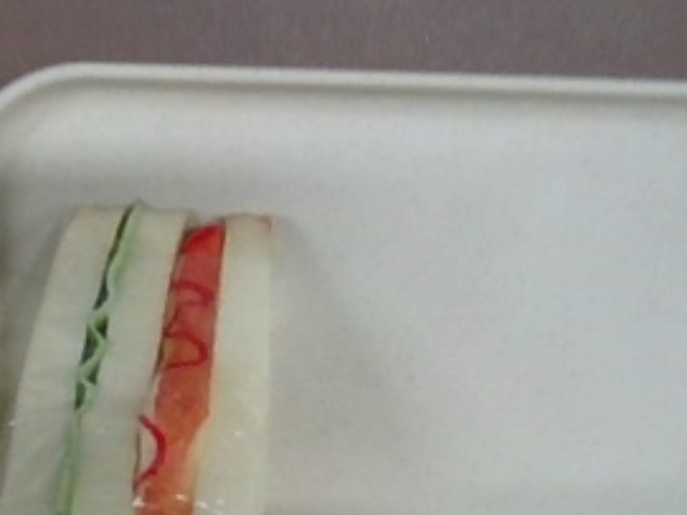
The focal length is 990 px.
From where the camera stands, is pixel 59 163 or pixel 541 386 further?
pixel 541 386

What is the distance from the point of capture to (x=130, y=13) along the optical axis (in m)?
0.228

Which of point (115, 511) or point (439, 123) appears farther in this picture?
point (439, 123)

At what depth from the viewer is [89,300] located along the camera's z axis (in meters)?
0.213

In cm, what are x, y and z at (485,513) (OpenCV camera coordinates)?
(3.6, 6.6, 25.6)

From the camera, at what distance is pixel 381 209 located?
24.1cm

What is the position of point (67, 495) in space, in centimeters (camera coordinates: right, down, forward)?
(-5.3, 4.6, 18.3)

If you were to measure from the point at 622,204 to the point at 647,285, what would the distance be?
22 millimetres

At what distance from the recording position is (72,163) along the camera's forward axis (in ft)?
0.755

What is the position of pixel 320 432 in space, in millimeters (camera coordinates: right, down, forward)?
(-6, 44, 248)

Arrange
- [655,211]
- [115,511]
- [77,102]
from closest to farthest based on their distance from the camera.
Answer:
[115,511]
[77,102]
[655,211]

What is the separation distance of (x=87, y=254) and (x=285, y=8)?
7.3 centimetres

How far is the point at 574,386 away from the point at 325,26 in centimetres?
10.8

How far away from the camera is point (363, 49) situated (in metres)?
0.235

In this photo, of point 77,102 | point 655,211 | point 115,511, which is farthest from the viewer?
point 655,211

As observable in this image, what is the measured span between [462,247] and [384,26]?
0.056m

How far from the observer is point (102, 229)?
0.226 meters

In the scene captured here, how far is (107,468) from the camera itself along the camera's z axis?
188mm

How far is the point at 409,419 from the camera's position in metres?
0.250

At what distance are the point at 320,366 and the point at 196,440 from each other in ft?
0.183

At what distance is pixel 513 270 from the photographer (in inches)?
9.70

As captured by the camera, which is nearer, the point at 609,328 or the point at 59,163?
the point at 59,163

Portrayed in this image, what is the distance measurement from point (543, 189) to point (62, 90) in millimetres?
117
